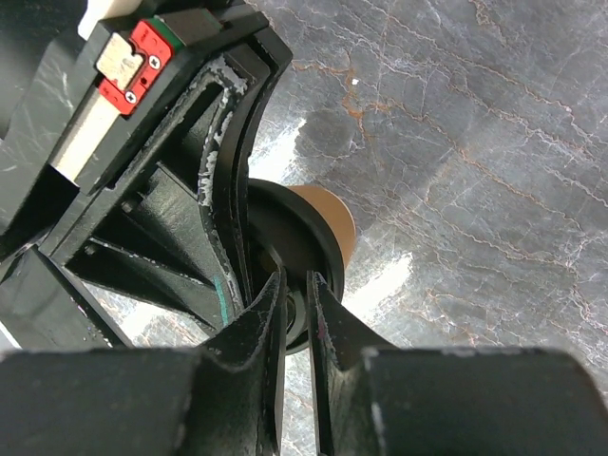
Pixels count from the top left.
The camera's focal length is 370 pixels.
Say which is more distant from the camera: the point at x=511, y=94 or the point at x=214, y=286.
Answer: I think the point at x=511, y=94.
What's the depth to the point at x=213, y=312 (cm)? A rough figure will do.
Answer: About 15 centimetres.
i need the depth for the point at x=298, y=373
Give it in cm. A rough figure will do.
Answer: It's about 30 centimetres away.
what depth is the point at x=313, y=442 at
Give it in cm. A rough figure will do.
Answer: The point at x=313, y=442 sits about 31 centimetres away.
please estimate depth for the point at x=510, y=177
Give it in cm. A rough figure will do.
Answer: Roughly 21 centimetres.
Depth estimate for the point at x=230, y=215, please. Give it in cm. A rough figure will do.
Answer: About 13 centimetres from the camera.
